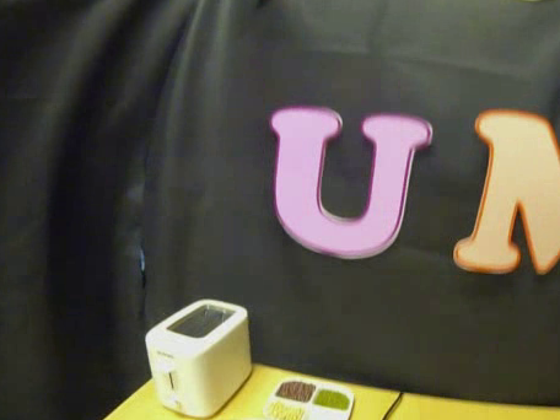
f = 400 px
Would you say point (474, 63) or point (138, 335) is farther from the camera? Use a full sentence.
Measured from the camera, the farther of point (474, 63) and point (138, 335) is point (138, 335).

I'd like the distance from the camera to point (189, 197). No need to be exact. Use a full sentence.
As far as I can tell, point (189, 197) is 85 centimetres from the camera.

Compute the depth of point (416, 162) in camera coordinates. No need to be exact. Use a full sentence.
As far as I can tell, point (416, 162) is 62 centimetres from the camera.

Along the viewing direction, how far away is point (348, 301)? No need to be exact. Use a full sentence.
As far as I can tell, point (348, 301) is 73 centimetres from the camera.

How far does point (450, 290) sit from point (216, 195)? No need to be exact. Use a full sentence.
The straight-line distance between point (216, 195) and point (450, 290) is 51 centimetres.

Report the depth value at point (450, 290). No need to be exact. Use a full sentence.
The depth of point (450, 290) is 63 centimetres.

